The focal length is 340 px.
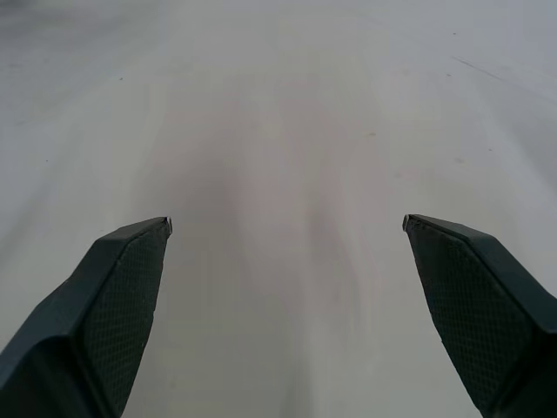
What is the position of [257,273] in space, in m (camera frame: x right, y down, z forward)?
(-0.007, 0.028, 0.150)

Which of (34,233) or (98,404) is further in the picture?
(34,233)

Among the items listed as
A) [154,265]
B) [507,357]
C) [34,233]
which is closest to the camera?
[507,357]

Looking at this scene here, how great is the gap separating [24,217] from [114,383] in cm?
12.9

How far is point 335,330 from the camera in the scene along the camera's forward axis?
13.6cm

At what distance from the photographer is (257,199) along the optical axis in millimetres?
179

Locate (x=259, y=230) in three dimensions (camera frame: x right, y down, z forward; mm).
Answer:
(-7, 11, 167)

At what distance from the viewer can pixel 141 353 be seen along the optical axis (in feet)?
0.252

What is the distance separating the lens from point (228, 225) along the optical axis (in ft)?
0.546

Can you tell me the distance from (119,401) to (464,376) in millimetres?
71

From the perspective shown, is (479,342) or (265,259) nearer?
(479,342)

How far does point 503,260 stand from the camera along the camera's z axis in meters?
0.067

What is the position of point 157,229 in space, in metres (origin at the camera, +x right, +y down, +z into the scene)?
(-0.031, 0.006, 0.091)

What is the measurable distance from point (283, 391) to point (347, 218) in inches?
3.37

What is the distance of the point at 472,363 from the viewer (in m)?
0.069

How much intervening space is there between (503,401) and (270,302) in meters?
0.090

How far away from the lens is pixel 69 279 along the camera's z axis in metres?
0.064

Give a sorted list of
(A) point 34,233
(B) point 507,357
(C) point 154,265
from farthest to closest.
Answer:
1. (A) point 34,233
2. (C) point 154,265
3. (B) point 507,357

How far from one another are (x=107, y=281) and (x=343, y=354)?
96 mm

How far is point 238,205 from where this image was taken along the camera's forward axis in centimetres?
17.5

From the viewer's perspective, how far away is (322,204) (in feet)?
0.588

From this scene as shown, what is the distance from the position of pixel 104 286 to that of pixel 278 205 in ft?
0.399

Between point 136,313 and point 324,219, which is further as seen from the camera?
point 324,219
